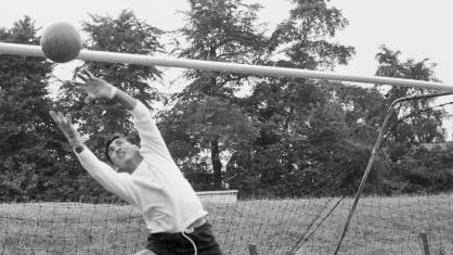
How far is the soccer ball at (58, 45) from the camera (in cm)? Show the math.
Edges: (40, 42), (82, 42)
True span ≈ 25.1 cm
Span in pixels = 82 - 40 = 42 px
Focal length ≈ 680 px
Distance = focal length × true span / span in pixels = 680 × 25.1 / 42 = 406.4 cm
